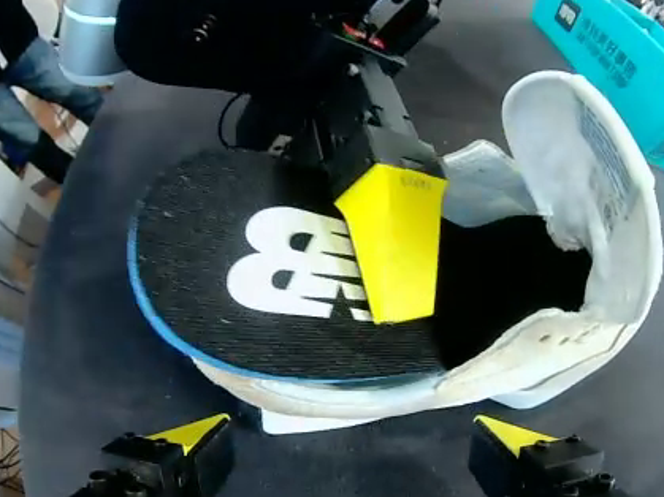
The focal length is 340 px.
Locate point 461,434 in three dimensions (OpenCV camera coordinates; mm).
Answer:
(77, 109, 164)

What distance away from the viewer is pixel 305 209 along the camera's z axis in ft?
0.30

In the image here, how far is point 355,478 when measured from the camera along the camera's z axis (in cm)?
15.6

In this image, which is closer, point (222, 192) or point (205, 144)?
point (222, 192)

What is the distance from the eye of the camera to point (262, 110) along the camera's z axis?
0.455 ft

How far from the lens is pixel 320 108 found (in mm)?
114

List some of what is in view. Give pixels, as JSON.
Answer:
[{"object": "shoe", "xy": [583, 228]}]

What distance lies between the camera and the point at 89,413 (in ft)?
0.56

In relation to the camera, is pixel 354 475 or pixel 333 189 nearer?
pixel 333 189

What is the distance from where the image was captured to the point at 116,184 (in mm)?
258

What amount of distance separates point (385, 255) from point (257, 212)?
0.112ft

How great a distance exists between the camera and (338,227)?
3.63 inches

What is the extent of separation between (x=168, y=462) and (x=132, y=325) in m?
0.17

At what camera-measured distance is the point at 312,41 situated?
0.10 metres

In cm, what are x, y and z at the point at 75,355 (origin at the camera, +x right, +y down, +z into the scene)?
(-19.9, 7.1, 19.0)

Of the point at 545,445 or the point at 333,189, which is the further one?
the point at 333,189

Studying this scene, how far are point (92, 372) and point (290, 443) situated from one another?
0.510ft

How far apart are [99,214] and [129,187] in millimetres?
37
